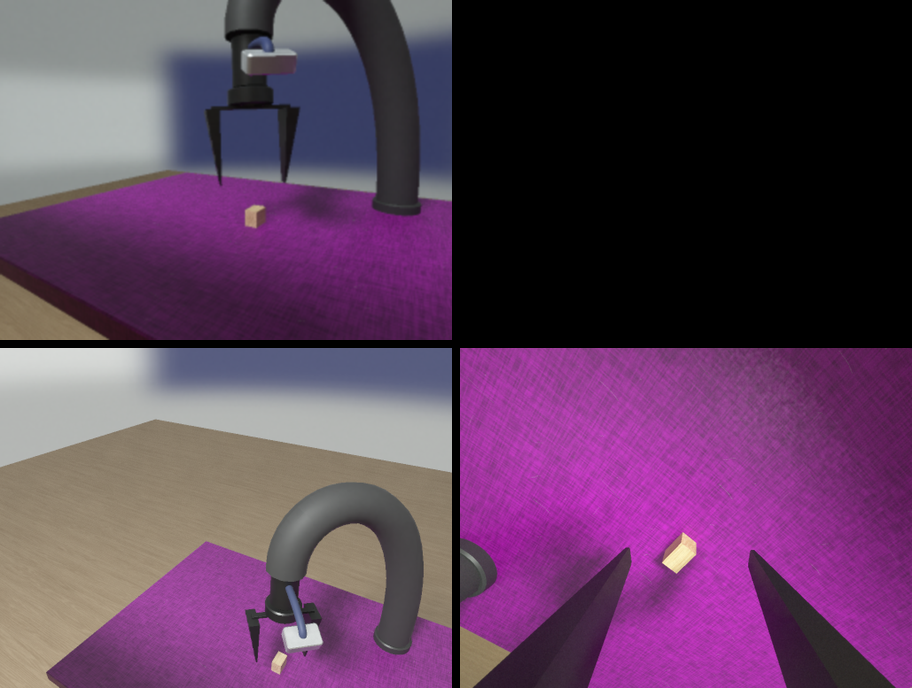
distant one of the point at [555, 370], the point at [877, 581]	the point at [877, 581]
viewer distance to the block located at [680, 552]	0.249 meters
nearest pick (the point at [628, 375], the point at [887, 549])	the point at [628, 375]
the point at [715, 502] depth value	0.255 meters
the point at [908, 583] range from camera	0.283 meters
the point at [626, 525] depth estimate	0.272 meters
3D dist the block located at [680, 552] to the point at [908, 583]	0.311 meters
